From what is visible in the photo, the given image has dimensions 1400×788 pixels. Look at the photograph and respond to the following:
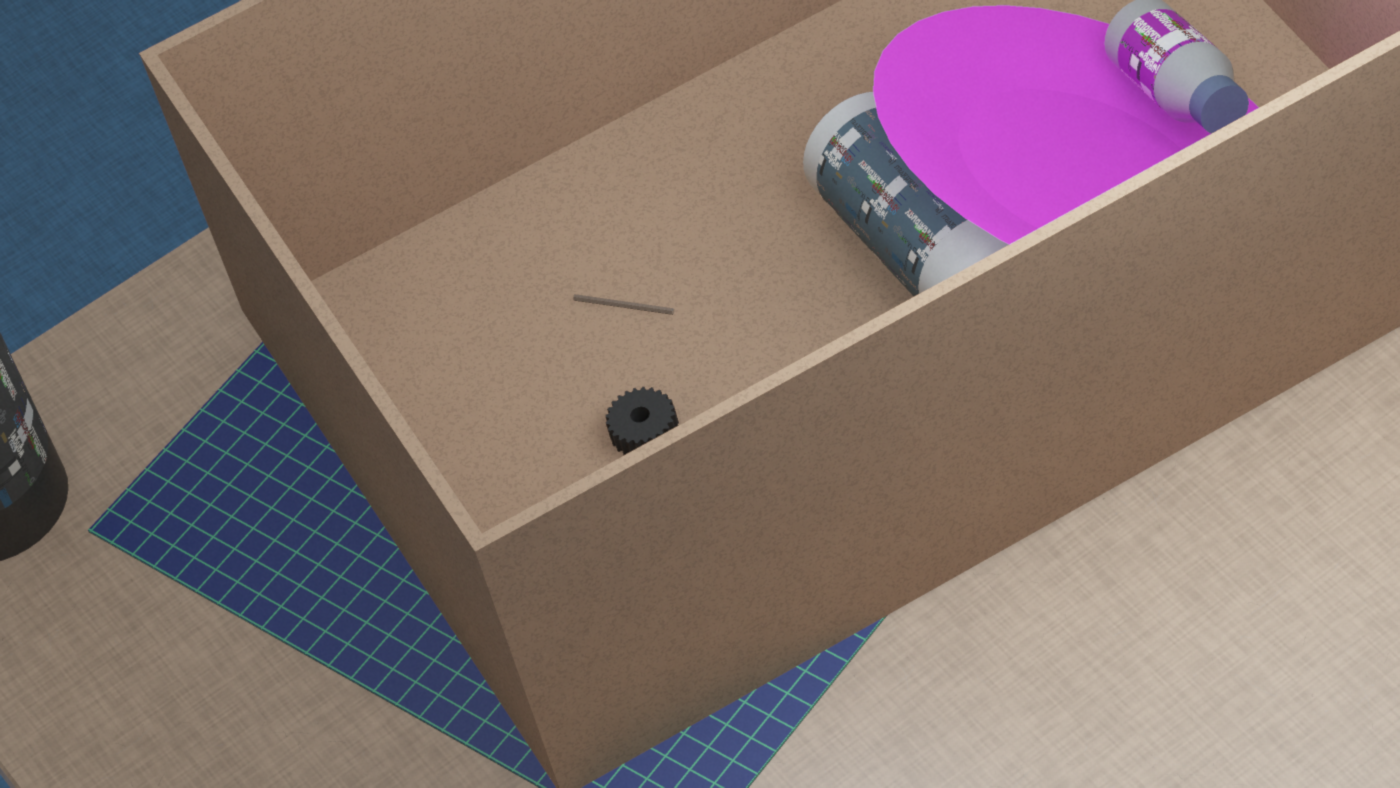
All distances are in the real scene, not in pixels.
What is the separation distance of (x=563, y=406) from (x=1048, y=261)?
1.182 feet

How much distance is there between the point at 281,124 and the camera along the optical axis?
229.6cm

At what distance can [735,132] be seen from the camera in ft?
7.897

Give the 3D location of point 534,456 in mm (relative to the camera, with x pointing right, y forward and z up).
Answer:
(-91, 2286, -34)

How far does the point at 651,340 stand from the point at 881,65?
20.2cm

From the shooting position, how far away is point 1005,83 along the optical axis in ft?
7.630

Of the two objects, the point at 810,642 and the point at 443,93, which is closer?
the point at 810,642

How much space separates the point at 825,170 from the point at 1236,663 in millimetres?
374

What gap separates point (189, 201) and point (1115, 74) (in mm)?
1271

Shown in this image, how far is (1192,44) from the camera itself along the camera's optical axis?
2.290 m

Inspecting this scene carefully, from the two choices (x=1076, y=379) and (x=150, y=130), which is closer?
(x=1076, y=379)

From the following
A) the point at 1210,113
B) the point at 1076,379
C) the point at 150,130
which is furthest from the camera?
the point at 150,130

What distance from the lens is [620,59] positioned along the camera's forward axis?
7.862ft

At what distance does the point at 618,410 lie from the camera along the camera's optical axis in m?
2.277

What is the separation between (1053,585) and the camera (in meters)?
2.183

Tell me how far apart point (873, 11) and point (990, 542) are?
0.401 meters

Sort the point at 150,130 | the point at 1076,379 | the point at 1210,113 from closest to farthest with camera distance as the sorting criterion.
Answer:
1. the point at 1076,379
2. the point at 1210,113
3. the point at 150,130

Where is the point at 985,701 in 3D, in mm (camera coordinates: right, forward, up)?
(147, 2146, -158)

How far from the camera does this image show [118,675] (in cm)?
224.8

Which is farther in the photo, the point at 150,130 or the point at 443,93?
the point at 150,130

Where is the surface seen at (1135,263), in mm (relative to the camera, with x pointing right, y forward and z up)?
(218, 2089, 65)

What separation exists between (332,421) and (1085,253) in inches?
17.37

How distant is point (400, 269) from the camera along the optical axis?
2.385 m
